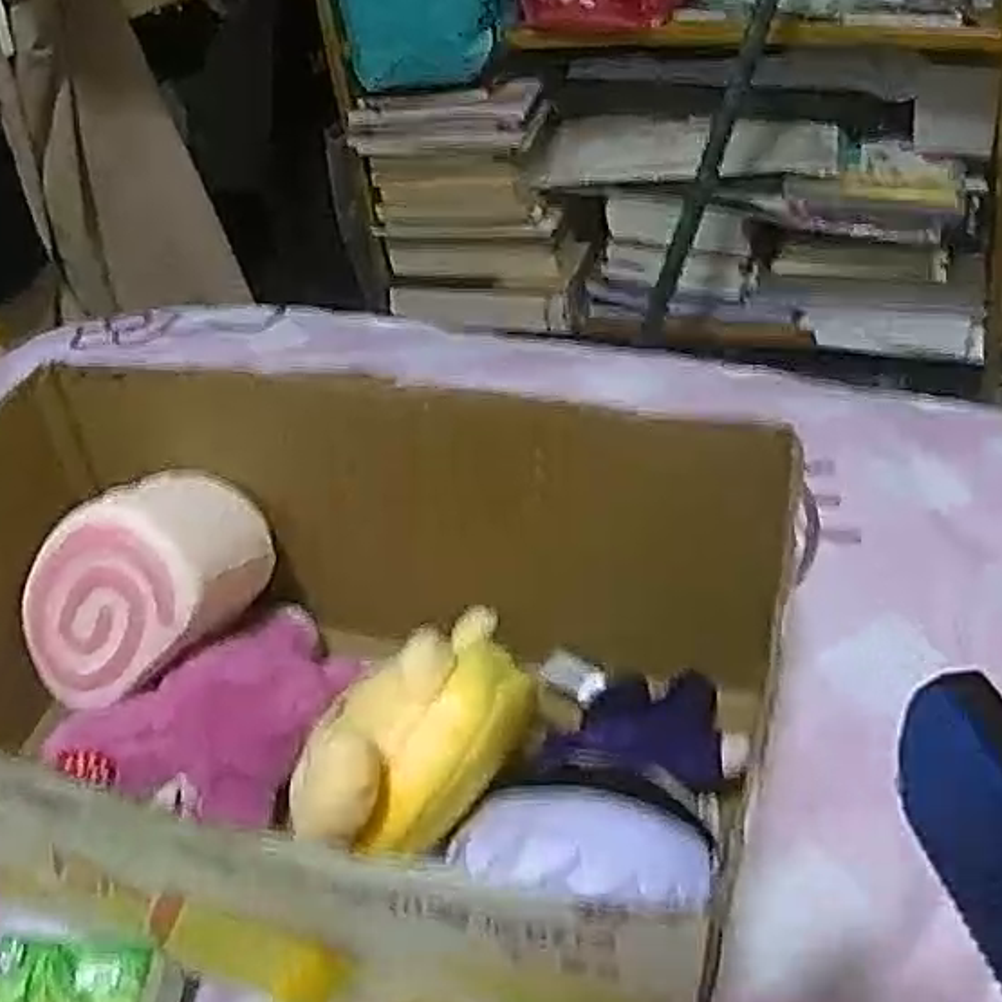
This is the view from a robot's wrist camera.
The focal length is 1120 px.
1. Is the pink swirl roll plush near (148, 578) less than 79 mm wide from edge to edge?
yes
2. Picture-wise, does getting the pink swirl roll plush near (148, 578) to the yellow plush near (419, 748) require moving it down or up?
down
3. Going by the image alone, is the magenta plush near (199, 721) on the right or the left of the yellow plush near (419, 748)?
left
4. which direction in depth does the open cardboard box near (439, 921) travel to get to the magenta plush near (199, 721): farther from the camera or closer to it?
farther
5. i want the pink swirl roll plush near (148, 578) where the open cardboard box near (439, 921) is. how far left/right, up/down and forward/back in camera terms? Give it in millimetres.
84 mm to the right, 44 mm down, 120 mm back
